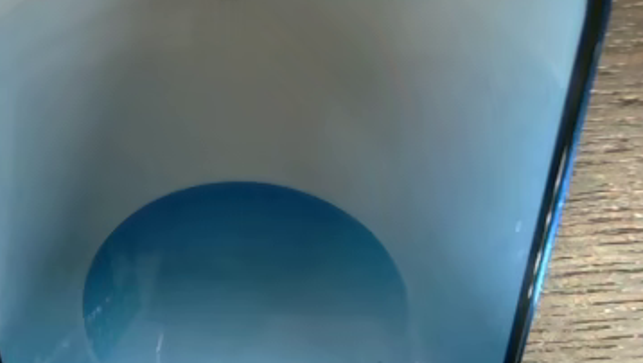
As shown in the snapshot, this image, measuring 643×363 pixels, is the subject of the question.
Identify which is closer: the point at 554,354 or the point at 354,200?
the point at 354,200

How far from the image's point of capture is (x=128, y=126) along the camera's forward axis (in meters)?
0.065

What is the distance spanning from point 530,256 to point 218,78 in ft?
0.144

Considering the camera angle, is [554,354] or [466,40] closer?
[466,40]

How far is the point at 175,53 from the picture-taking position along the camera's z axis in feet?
0.202

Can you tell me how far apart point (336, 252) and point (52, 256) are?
36mm

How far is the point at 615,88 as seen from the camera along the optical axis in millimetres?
76

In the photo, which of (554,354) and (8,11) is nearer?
(8,11)

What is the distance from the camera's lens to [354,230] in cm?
7.2

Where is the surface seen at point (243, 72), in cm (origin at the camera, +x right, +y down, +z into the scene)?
(-0.9, -1.2, 6.3)

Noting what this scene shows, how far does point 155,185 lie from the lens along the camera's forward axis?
0.068 metres

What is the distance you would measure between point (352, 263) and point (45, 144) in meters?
0.040

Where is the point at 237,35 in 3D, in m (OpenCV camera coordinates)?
(-0.009, -0.015, 0.061)

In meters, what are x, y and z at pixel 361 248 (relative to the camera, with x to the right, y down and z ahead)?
(0.005, 0.008, 0.073)

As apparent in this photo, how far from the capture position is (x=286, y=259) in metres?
0.073

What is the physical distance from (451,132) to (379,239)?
0.016 meters

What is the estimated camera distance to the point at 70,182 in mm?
67

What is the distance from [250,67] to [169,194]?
18 mm

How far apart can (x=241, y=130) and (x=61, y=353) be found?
0.137 feet

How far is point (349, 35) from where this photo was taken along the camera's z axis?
6.2 cm

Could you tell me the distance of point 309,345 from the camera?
0.079 meters
